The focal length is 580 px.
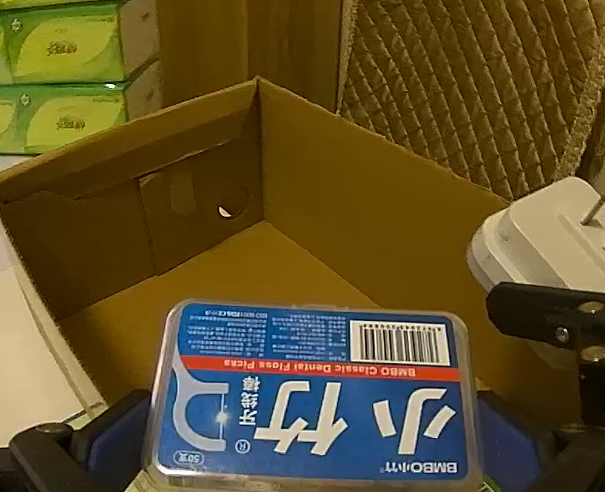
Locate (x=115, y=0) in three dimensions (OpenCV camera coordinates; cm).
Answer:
(-17.3, -22.6, 47.6)

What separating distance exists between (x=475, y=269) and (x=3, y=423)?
304 millimetres

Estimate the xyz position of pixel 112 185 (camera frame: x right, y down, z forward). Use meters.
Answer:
(-0.127, -0.041, 0.371)

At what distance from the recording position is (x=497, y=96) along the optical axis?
70.2 cm

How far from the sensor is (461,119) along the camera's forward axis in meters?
0.762

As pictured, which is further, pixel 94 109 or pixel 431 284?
pixel 94 109

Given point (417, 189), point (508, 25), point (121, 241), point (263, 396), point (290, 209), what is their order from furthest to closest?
point (508, 25) > point (290, 209) > point (121, 241) > point (417, 189) > point (263, 396)

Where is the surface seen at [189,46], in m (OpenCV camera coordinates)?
(-0.163, -0.288, 0.788)

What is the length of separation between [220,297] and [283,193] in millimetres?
97

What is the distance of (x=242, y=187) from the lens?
17.93 inches

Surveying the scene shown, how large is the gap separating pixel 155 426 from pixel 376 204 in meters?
0.265

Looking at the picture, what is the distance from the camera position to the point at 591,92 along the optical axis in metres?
0.589

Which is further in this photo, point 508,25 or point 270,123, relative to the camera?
point 508,25

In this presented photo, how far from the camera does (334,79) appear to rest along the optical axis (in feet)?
3.343

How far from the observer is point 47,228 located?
1.157 feet

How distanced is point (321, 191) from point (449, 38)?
0.445 m

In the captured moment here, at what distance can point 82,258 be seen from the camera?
383mm

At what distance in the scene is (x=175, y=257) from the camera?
1.446 ft

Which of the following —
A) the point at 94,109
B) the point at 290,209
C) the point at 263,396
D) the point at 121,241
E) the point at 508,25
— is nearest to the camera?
the point at 263,396

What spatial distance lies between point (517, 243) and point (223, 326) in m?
0.108

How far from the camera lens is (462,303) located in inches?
13.56

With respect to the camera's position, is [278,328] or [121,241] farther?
[121,241]

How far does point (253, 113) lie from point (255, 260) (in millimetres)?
115
